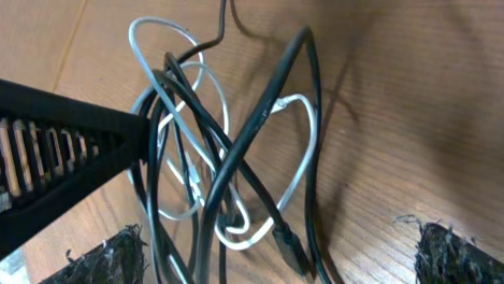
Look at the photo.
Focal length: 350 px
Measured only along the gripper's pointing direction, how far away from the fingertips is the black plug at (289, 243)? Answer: Moving straight along its axis, the tool tip reaches the level of the black plug at (289, 243) after 6.5 cm.
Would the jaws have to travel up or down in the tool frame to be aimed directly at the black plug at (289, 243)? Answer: To aim directly at the black plug at (289, 243), the end effector must shift, in its own frame, down.
